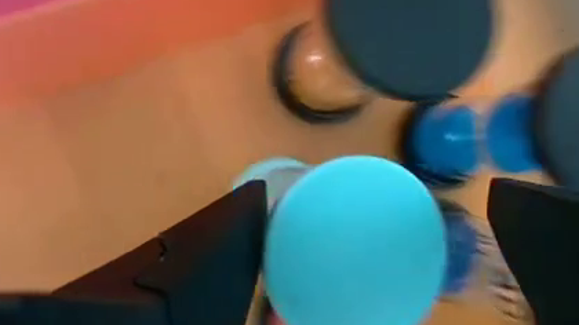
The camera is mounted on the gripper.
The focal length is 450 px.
In the gripper frame, how far must I translate up or down so I'm aligned with the light-blue-topped cylinder in cm? 0.2 down
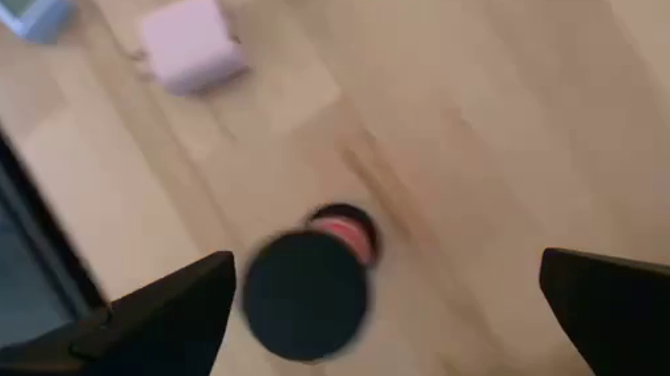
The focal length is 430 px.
In the gripper frame, how far must I translate up or down so I'm aligned with the red-topped cylinder in cm? 2.2 down
